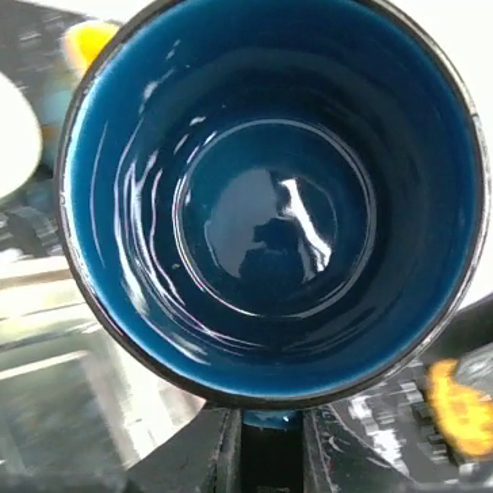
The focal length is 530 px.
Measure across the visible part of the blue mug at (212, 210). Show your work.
Actual size ≈ 8.5 cm
Edges: (60, 210), (486, 210)
Size in pixels = 486 − 60 = 426 px
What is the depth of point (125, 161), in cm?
12.0
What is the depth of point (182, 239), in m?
0.14
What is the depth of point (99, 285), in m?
0.11
